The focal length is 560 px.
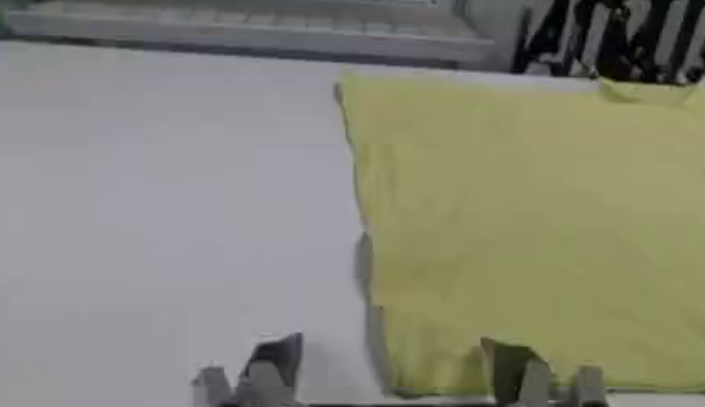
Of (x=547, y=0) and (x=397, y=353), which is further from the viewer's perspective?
(x=547, y=0)

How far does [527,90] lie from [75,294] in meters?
0.49

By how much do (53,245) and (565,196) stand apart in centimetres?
31.5

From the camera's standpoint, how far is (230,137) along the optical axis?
428 mm

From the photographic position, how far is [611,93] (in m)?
0.60

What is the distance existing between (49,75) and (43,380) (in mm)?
406

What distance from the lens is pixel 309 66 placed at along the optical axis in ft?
2.01

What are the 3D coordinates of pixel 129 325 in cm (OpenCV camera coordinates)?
(-9.6, 5.2, 23.8)

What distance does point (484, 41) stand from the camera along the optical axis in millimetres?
1061

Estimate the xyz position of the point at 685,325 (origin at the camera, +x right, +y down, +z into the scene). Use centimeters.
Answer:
(16.0, 5.8, 26.1)

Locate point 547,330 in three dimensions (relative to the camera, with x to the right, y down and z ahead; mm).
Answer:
(89, 58, 252)

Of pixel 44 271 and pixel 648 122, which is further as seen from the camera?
pixel 648 122

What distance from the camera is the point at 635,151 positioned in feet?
1.53

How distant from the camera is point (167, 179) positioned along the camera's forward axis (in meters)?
0.36

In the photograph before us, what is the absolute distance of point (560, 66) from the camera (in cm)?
123.3

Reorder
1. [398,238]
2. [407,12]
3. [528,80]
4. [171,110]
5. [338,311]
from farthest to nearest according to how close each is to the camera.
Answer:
1. [407,12]
2. [528,80]
3. [171,110]
4. [398,238]
5. [338,311]

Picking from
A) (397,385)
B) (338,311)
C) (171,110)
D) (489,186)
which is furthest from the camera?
(171,110)

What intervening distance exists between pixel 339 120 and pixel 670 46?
1134 millimetres

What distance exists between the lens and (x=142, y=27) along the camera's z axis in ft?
3.36

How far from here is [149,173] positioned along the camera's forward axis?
36.7 centimetres

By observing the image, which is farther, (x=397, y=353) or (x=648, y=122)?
(x=648, y=122)

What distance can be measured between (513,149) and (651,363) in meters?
0.24

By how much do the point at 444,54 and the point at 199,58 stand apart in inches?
23.01
